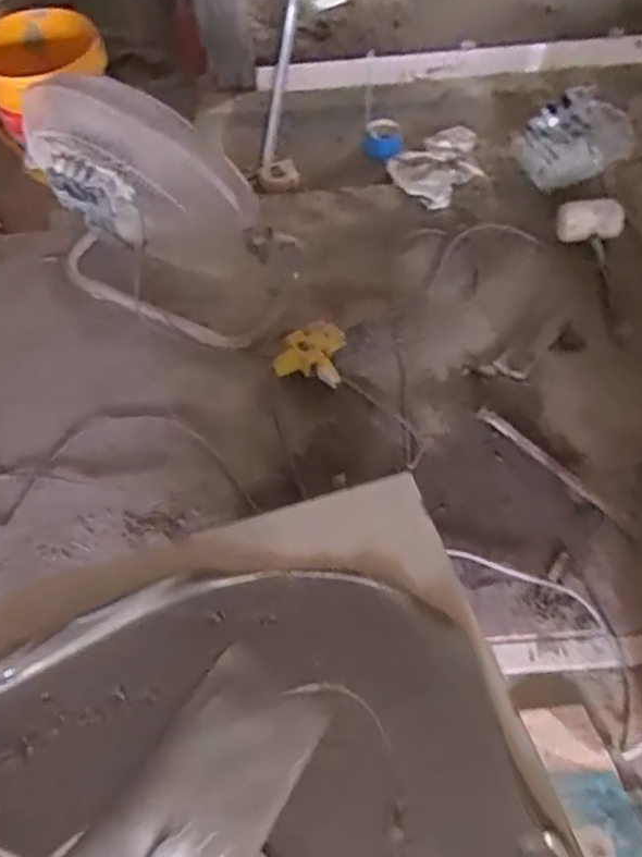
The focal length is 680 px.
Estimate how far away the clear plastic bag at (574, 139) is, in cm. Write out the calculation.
Opposite edges: (522, 170), (625, 111)
Actual span ≈ 23.2 cm
Span in the image = √((625 − 522)² + (170 − 111)²) = 119 px
Distance from the camera = focal length × actual span / span in the image = 680 × 23.2 / 119 = 132.6 cm
